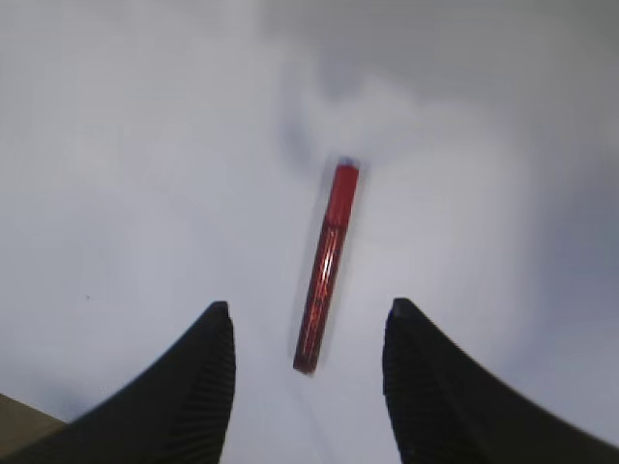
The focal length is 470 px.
lateral correction for the red glue stick at column 327, row 266 ... 1.3 cm right
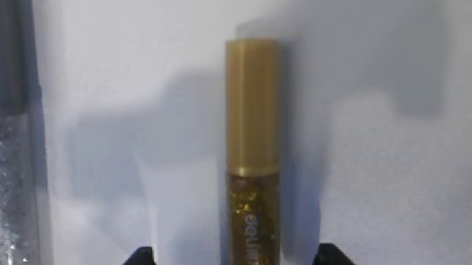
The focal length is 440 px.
lateral correction for the gold glue at column 253, row 219 ... 0.5 cm right
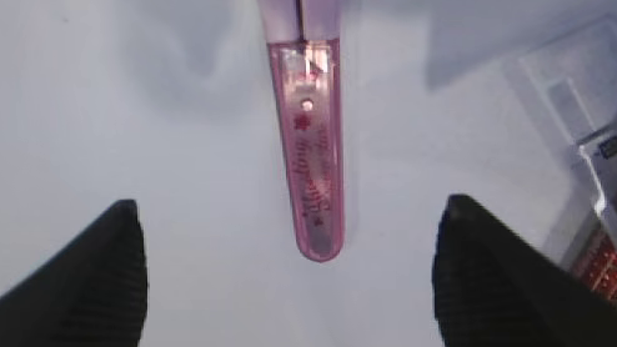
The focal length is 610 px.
lateral correction for the scissors at column 299, row 11 ... 0.4 cm right
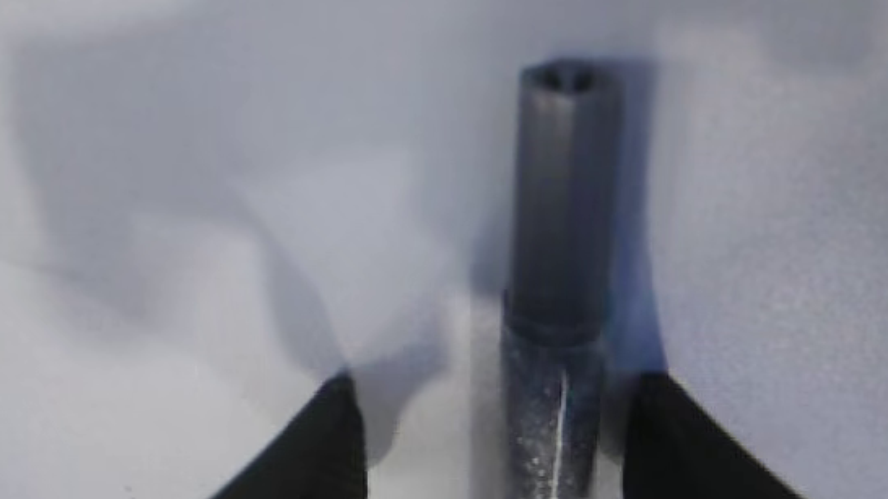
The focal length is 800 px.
lateral correction for the glue stick at column 553, row 412 ... 0.8 cm right
